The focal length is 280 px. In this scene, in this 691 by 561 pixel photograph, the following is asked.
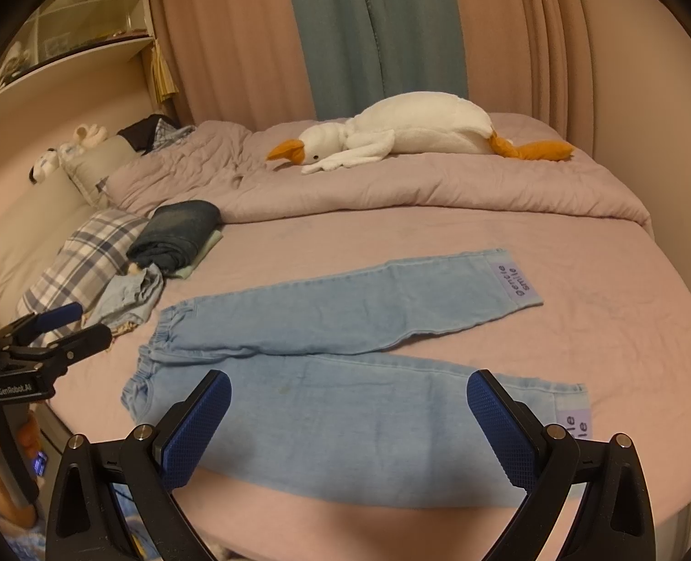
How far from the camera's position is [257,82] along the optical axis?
1.115m

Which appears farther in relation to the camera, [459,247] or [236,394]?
[459,247]

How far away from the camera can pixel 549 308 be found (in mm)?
321

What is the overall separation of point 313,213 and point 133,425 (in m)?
0.583

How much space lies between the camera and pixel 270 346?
364 mm

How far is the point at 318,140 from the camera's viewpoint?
0.788m

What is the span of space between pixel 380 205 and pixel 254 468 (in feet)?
1.803

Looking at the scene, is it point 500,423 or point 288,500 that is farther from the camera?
point 288,500

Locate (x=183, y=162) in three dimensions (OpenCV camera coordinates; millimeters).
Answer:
(-650, -474, 922)

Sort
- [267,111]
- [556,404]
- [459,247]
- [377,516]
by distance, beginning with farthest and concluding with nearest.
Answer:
[267,111] > [459,247] > [556,404] > [377,516]

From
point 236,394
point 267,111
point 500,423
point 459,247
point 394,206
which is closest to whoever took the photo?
point 500,423

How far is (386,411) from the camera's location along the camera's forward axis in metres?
0.274

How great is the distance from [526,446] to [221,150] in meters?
1.313

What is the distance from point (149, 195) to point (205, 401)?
3.272 ft

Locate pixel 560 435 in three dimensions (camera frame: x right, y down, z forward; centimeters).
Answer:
(6.3, 4.5, 5.5)

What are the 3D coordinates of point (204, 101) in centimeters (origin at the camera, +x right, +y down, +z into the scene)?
(-78.5, -100.0, 118.7)

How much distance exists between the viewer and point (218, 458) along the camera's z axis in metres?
0.254

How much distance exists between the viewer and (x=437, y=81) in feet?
3.169

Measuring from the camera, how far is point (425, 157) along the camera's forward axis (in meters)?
0.635

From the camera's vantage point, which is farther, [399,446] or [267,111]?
[267,111]

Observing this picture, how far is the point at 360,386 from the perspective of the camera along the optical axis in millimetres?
304

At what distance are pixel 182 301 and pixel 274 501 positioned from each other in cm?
42.6
